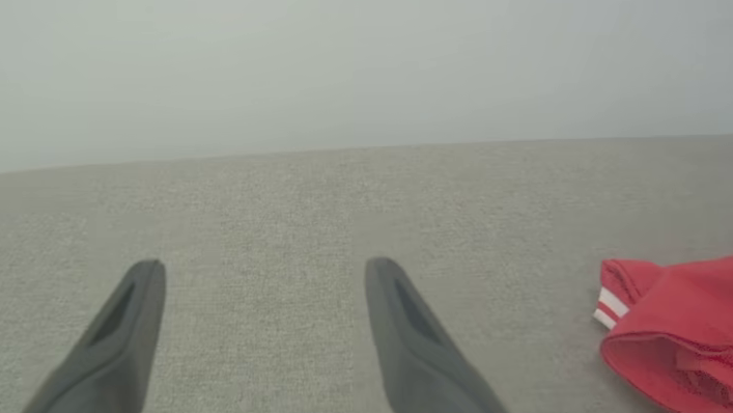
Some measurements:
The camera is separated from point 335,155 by 0.470 m.
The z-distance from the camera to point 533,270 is 0.304 m.
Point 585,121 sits 0.692 m from the camera.
